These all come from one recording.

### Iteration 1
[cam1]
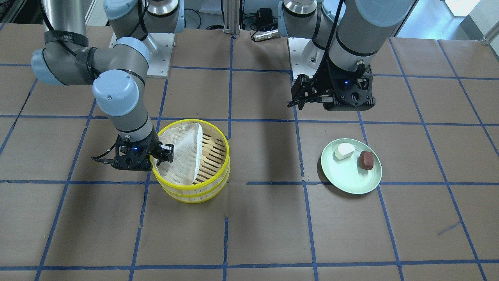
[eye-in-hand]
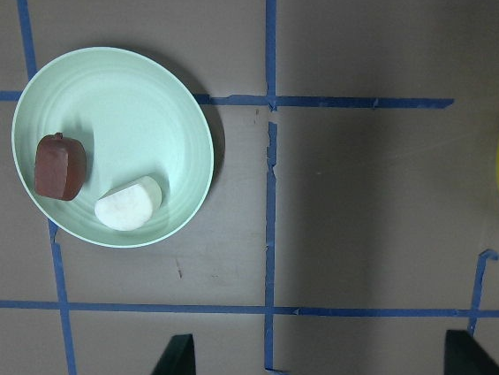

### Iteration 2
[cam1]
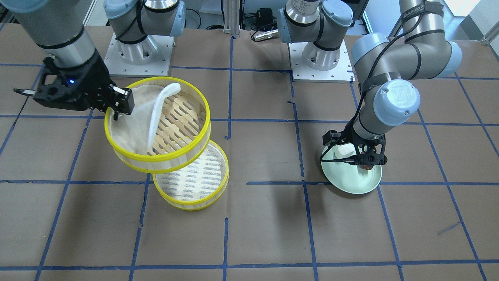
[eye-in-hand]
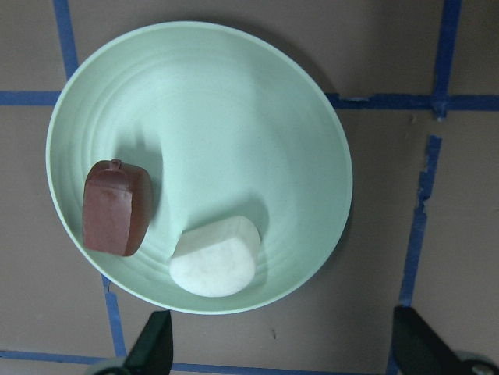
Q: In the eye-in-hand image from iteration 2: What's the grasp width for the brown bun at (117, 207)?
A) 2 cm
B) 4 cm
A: B)
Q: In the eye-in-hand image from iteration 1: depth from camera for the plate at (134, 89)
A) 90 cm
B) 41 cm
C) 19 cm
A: B)
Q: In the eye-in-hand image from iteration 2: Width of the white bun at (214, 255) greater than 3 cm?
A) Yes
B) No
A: A)
